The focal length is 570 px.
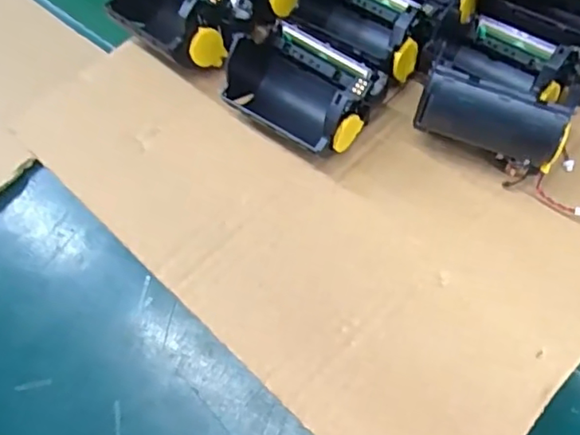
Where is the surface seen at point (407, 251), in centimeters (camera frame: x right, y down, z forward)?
(5.6, 1.6, 26.7)

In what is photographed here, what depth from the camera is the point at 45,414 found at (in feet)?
0.996

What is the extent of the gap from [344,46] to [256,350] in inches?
6.06

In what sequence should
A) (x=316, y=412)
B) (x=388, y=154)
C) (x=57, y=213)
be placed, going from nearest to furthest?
(x=316, y=412)
(x=388, y=154)
(x=57, y=213)

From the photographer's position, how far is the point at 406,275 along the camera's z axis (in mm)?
261

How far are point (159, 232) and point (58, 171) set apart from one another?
67mm

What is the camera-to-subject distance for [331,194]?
0.286 m

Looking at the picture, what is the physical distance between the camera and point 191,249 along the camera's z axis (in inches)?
10.83

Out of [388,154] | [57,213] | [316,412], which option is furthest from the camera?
[57,213]

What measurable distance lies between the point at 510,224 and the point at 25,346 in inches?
10.45

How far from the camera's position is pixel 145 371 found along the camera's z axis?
307 mm

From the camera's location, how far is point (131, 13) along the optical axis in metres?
0.331

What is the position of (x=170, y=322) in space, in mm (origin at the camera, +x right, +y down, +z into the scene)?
(-66, 58, 319)

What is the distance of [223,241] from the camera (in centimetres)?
27.7

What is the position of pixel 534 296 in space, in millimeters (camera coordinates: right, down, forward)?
(113, 37, 257)

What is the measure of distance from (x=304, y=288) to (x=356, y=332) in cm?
3.1

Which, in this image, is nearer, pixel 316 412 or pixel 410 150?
pixel 316 412

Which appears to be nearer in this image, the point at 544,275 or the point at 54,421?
the point at 544,275

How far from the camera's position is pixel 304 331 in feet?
0.831

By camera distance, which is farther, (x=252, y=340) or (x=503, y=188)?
(x=503, y=188)

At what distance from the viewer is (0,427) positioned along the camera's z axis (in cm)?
30.3

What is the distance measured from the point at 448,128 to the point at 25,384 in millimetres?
256

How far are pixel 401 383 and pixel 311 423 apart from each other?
4.1 cm
